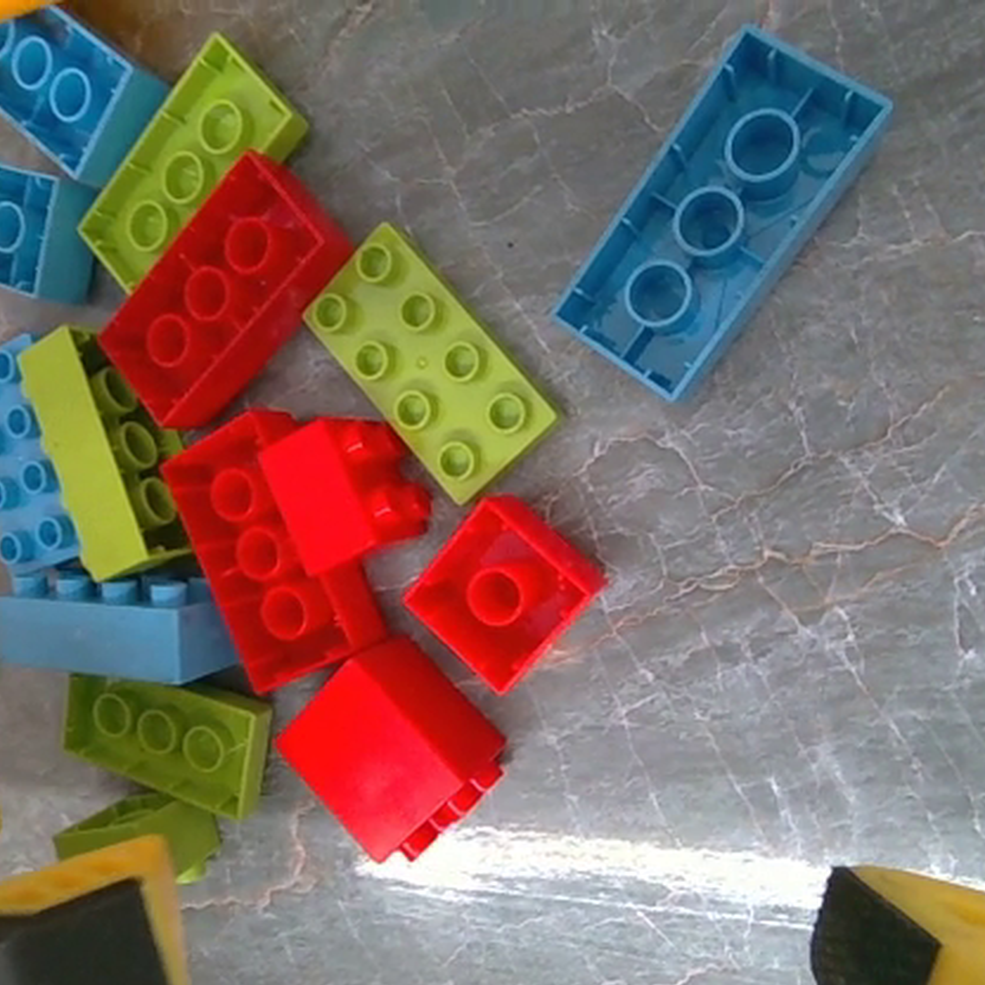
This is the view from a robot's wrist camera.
- In terms of the image's left and right, which way does the long blue brick at column 152, row 628 go to reach the lime-green eight-stud brick at column 394, row 325?
- Right.
- Ignoring left and right, is the lime-green eight-stud brick at column 394, row 325 up or down from the long blue brick at column 152, row 628 in the picture?
- Up.
